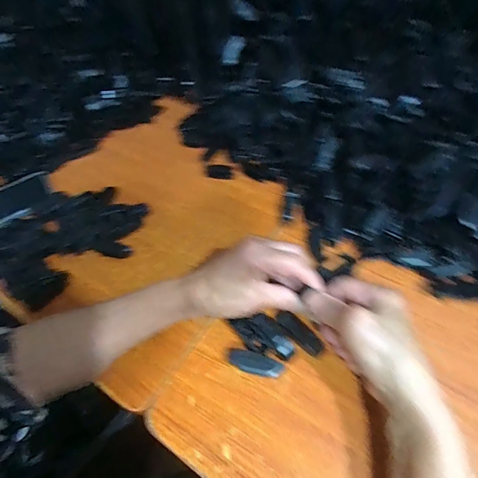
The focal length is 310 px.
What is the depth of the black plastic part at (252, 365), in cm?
30.6
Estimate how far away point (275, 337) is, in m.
0.32
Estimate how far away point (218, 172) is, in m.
0.47
